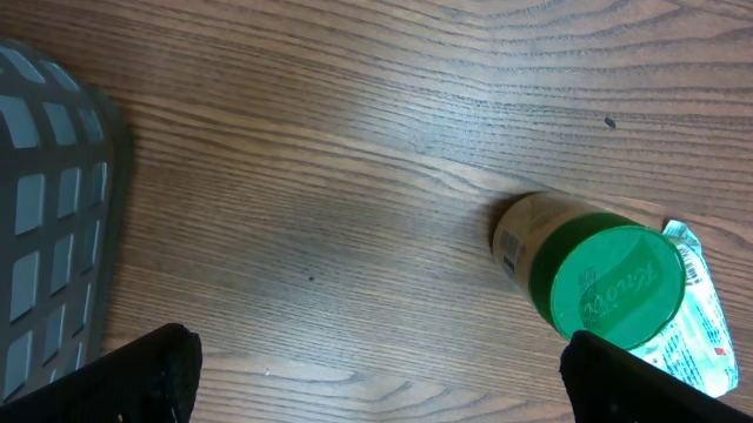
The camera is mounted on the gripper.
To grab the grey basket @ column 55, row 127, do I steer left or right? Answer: Should be left.
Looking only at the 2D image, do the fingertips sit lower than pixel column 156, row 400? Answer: Nope.
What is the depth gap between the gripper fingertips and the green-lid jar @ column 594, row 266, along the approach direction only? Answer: 0.076 m from the fingertips.
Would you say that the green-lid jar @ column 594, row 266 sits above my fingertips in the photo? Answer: Yep.
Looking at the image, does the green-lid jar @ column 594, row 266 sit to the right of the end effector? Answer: yep
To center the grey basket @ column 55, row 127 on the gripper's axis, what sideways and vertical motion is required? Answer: To line the gripper up with the grey basket @ column 55, row 127 in its own frame, it should move 0.131 m to the left and 0.036 m up.
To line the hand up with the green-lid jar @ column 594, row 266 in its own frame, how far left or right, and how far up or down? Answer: It's 0.101 m to the right and 0.027 m down in the gripper's frame.
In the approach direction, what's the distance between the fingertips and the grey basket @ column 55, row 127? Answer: Estimated 0.082 m.
